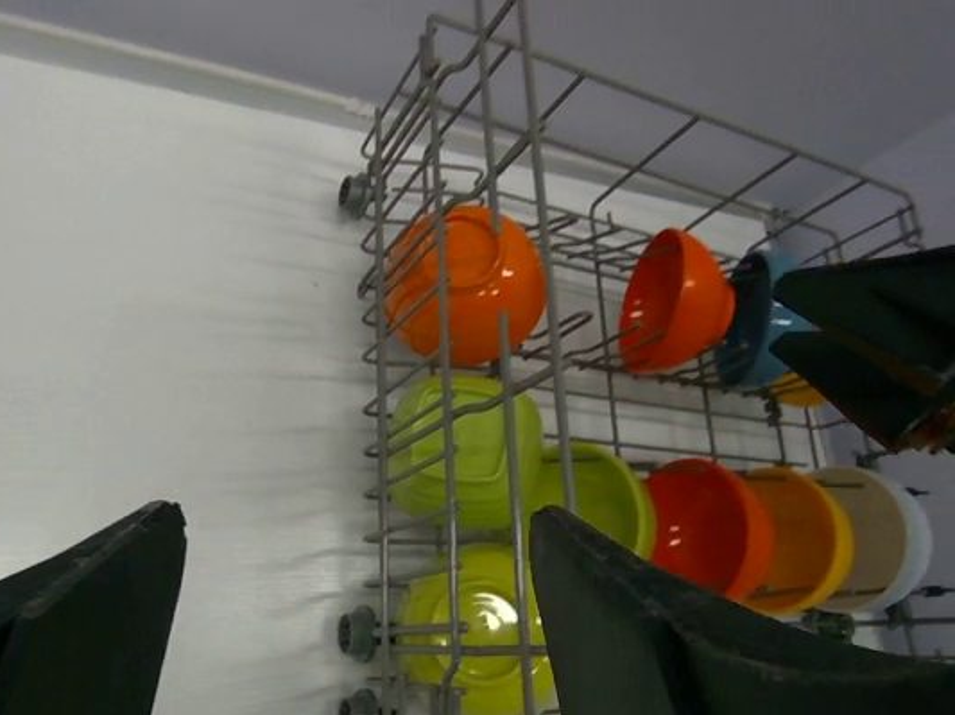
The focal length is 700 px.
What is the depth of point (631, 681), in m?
0.105
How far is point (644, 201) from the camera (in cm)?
67.6
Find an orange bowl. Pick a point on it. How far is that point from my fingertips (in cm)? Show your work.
Where the fingertips would meet: pixel (359, 517), depth ≈ 14.9 cm
Orange bowl: pixel (678, 305), depth ≈ 48.6 cm
Ahead = object depth - fingertip depth = 48.6 - 14.9 = 33.7 cm
Right of the fingertips ≈ 20.9 cm
Down from the fingertips ≈ -11.0 cm
Straight-line distance = sqrt(ahead^2 + right^2 + down^2) = sqrt(33.7^2 + 20.9^2 + (-11.0)^2) = 41.2 cm
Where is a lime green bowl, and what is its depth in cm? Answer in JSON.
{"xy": [615, 502], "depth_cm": 45.1}
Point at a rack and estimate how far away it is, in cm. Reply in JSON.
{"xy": [567, 180], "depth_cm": 63.8}
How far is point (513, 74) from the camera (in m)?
0.571
